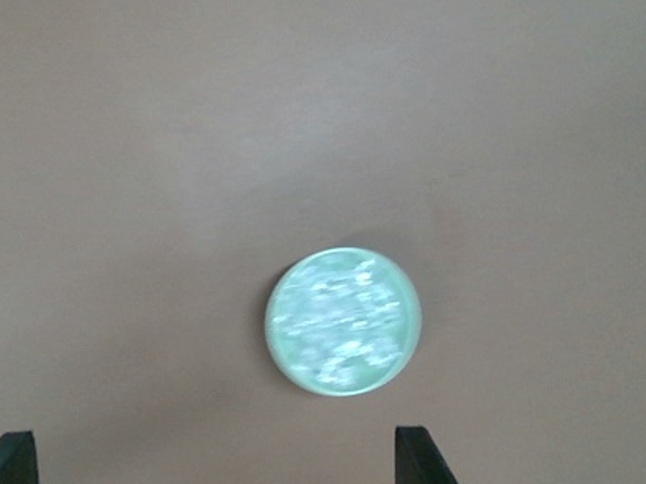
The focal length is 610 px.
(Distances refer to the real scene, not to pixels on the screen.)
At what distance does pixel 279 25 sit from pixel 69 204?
0.266 metres

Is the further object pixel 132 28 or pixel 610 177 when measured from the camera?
pixel 610 177

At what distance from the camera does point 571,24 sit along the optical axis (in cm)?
62.6

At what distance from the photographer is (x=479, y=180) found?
62.2 cm

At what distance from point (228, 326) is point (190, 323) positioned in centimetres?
3.7

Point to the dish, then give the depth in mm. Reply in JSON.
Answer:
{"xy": [286, 367], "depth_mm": 553}

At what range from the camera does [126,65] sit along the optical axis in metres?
0.557

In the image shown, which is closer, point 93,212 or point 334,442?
point 93,212

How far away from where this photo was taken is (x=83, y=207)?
56.0 centimetres

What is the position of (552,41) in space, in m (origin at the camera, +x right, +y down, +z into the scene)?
(0.228, -0.201, 0.624)

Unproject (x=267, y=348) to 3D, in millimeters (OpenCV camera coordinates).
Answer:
(-56, 105, 599)

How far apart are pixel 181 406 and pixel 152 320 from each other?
0.090 meters

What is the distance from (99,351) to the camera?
57.3 centimetres

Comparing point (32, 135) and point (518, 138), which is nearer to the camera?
point (32, 135)

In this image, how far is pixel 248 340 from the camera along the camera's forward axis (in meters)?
0.596

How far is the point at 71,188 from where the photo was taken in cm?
55.7

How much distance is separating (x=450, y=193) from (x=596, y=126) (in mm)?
165

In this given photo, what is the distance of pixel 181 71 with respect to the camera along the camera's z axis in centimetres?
56.6
